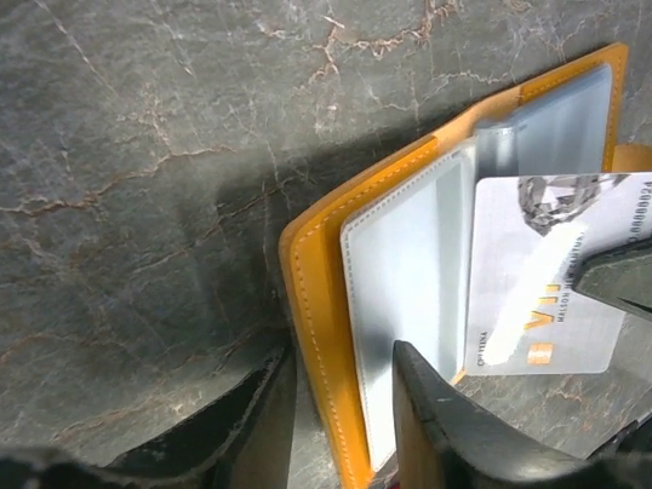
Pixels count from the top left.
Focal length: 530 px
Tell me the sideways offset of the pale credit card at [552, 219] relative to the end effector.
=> Right: 2.6 in.
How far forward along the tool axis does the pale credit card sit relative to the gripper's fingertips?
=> About 1.5 in.
